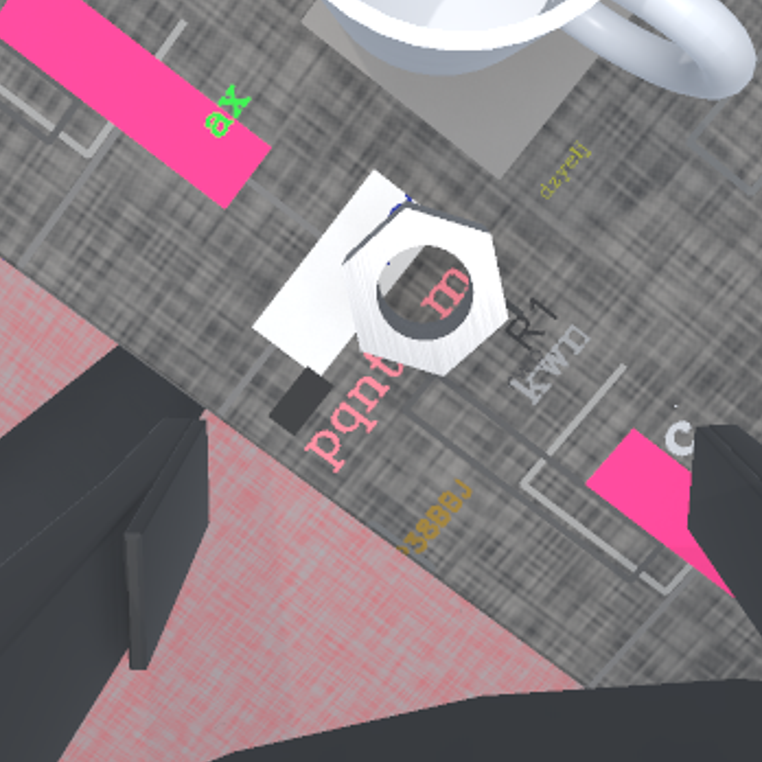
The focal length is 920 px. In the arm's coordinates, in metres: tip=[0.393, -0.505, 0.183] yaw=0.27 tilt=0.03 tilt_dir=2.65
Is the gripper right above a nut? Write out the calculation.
Nut: at (423, 336)
Where the gripper would land: (432, 317)
Gap right in the image ≈ -0.002 m
Gap up in the image ≈ -0.001 m
Image right, in the arm's axes = (cos(yaw), sin(yaw)) = (cos(0.27), sin(0.27)) = (0.964, 0.267)
Image up, in the arm's axes = (-sin(yaw), cos(yaw)) = (-0.267, 0.964)
Move = gap right × image right + gap up × image up = -0.002 × (0.964, 0.267) + (-0.001) × (-0.267, 0.964) = (-0.002, -0.001) m
New position = tip + move = (0.393, -0.505) + (-0.002, -0.001) = (0.391, -0.506) m
Distance to move = √((-0.002)² + (-0.001)²) = 0.002 m
Lined up (within 0.02 m)? 0.002 < 0.02, so yes
